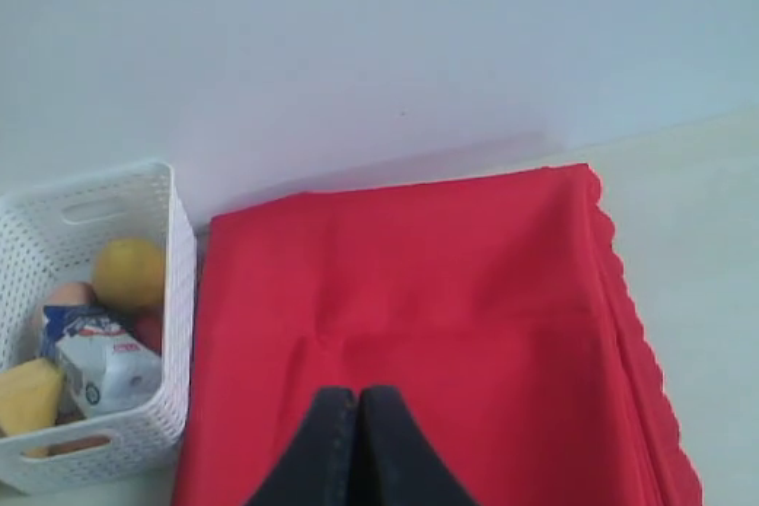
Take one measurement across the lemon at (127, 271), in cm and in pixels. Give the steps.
Actual size ≈ 5.4 cm
Edge pixels: (126, 311), (129, 238)
Size in the image = √((129 − 126)² + (311 − 238)²) = 73 px
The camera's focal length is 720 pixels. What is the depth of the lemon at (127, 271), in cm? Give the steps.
Depth = focal length × actual size / size in the image = 720 × 5.4 / 73 = 53.3 cm
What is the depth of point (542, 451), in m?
0.42
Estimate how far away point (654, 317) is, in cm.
48.1
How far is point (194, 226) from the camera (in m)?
0.60
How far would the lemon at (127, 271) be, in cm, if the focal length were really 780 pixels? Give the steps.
Depth = focal length × actual size / size in the image = 780 × 5.4 / 73 = 57.7 cm
